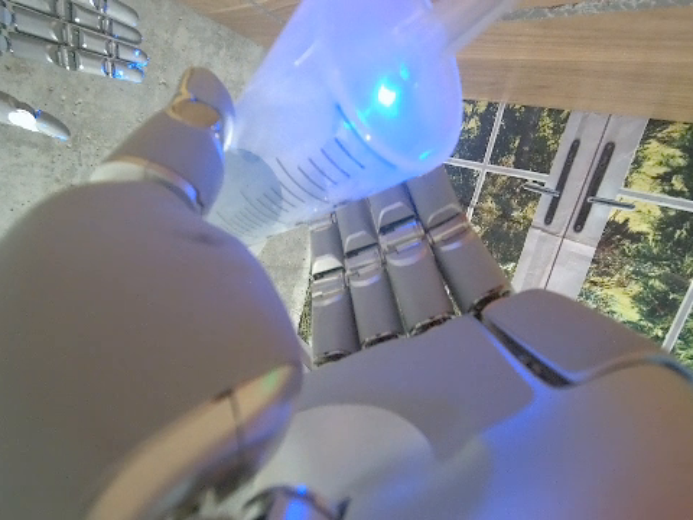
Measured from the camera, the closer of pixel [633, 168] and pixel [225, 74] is pixel [633, 168].
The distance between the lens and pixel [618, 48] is 29 cm.
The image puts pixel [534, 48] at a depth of 35 cm.
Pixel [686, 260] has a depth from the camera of 38 cm.
